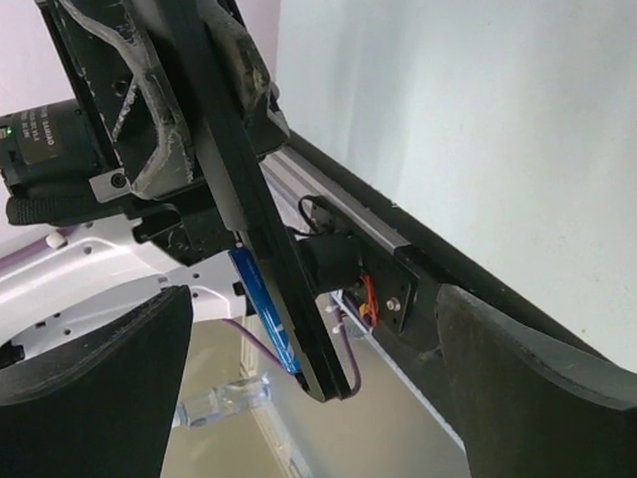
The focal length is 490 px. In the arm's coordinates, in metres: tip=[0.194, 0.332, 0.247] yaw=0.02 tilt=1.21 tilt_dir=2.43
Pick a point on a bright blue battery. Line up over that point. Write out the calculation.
Bright blue battery: at (255, 286)
Spot straight below the gripper: (313, 292)
Error right in the picture: about -0.004 m
Error up in the picture: about 0.003 m
Picture right, in the arm's axes = (cos(yaw), sin(yaw)) = (cos(0.02), sin(0.02)) = (1.000, 0.020)
Picture up, in the arm's axes = (-sin(yaw), cos(yaw)) = (-0.020, 1.000)
Move = error right * picture right + error up * picture up = -0.004 * (1.000, 0.020) + 0.003 * (-0.020, 1.000) = (-0.004, 0.003) m
Target = tip + move = (0.194, 0.332) + (-0.004, 0.003) = (0.190, 0.335) m
Length of the move = sqrt((-0.004)^2 + 0.003^2) = 0.005 m
Lined up before the move (within 0.02 m)? 0.005 < 0.02, so yes
